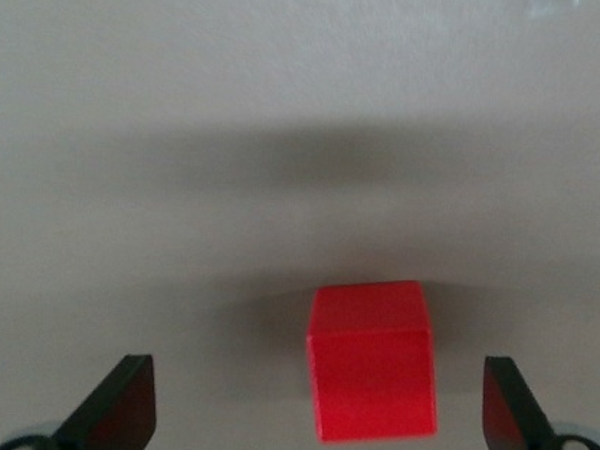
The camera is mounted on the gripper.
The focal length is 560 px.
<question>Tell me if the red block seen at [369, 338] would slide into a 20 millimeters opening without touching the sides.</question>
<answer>no</answer>
